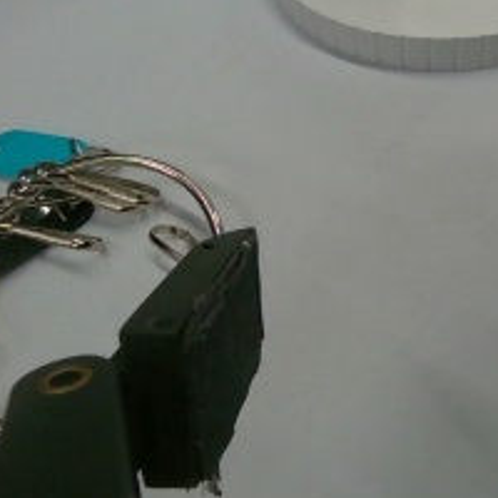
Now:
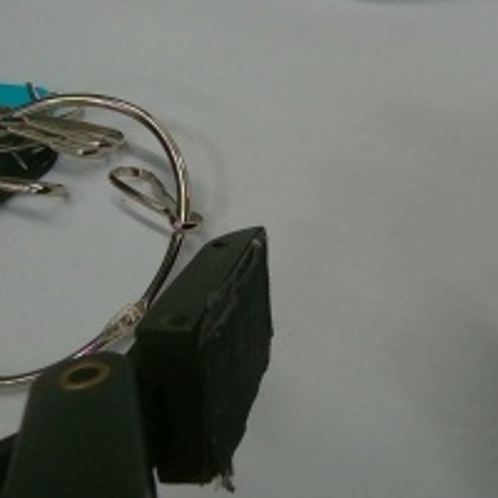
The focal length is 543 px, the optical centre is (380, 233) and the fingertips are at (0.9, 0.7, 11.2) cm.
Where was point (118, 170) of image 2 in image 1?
[157, 228]
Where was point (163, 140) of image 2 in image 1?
[200, 199]
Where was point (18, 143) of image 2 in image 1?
[60, 196]
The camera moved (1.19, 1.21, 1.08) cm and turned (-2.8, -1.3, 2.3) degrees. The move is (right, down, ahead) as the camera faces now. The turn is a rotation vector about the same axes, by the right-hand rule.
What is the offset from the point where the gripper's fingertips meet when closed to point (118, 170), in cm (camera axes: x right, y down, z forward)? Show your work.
Match in image 1: (157, 228)
Lens distortion: small
With the camera's turn undone = (157, 228) rotated by (2.8, 1.3, -2.3) degrees = (170, 210)
Disparity in x = 170 - 118 = 52 px
Pixels from centre = 170 - 380 = -210 px
Depth = (focal length · move right - pixels from centre · move ahead) / disparity = (543 · 1.19 - (-210) · 1.08) / 52 = (646.17 - (-226.8)) / 52 = 872.97 / 52 = 16.8 cm
Right of the camera = (x - centre x) · depth / focal length = (118 - 380) · 16.8 / 543 = -8.1 cm
Down from the camera = (y - centre y) · depth / focal length = (170 - 233) · 16.8 / 543 = -1.9 cm
From the fingertips = (right, down, depth) - fingertips = (-8.1, -1.9, 16.8) - (0.9, 0.7, 11.2) = (-9.0, -2.6, 5.6) cm
Would closing now pinch that exact spot? no
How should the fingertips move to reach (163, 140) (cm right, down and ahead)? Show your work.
Match in image 1: (200, 199)
Lens distortion: small
With the camera's turn undone = (200, 199) rotated by (2.8, 1.3, -2.3) degrees = (211, 180)
Disparity in x = 211 - 163 = 48 px
Pixels from centre = 211 - 380 = -169 px
Depth = (focal length · move right - pixels from centre · move ahead) / disparity = (543 · 1.19 - (-169) · 1.08) / 48 = (646.17 - (-182.52)) / 48 = 828.69 / 48 = 17.3 cm
Right of the camera = (x - centre x) · depth / focal length = (163 - 380) · 17.3 / 543 = -6.9 cm
Down from the camera = (y - centre y) · depth / focal length = (140 - 233) · 17.3 / 543 = -3.0 cm
From the fingertips = (right, down, depth) - fingertips = (-6.9, -3.0, 17.3) - (0.9, 0.7, 11.2) = (-7.8, -3.7, 6.1) cm
Would closing now pinch that exact spot? no
